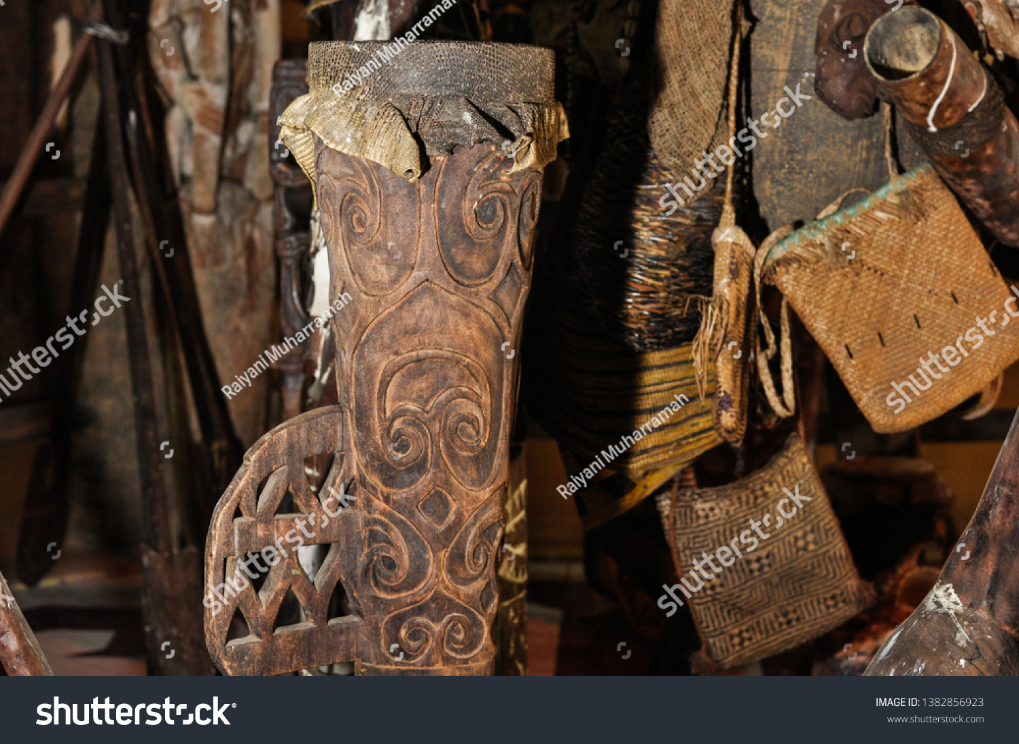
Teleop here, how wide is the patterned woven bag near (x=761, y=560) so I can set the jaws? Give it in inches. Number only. 8.1
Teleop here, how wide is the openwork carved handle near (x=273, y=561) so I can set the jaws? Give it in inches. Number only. 4.7
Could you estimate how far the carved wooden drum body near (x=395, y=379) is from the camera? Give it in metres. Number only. 1.204
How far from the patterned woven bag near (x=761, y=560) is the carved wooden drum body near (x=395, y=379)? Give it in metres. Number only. 0.648
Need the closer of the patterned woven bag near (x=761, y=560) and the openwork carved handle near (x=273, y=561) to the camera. openwork carved handle
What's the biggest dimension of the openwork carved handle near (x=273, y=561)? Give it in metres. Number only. 0.215
